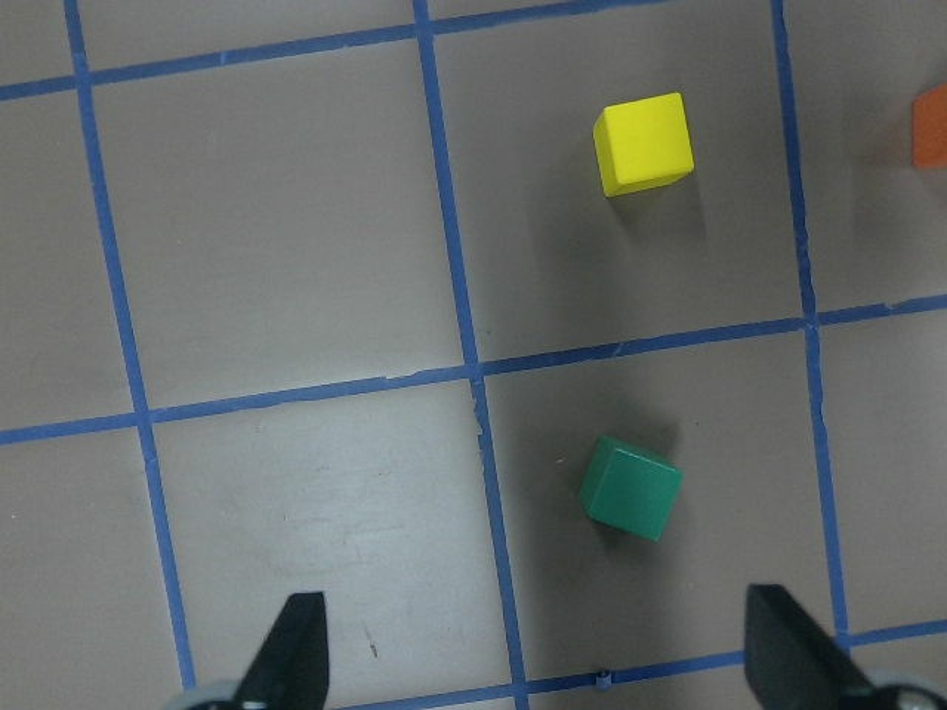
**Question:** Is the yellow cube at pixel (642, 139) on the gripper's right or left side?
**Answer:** right

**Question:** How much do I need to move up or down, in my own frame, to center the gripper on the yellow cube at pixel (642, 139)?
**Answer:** up: 16.5 cm

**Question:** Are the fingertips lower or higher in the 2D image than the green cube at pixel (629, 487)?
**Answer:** lower

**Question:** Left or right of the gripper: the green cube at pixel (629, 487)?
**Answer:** right

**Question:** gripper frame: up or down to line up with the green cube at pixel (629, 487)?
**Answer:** down

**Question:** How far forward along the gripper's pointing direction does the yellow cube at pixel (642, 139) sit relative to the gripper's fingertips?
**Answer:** 28.9 cm

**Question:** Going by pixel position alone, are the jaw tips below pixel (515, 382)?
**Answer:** yes

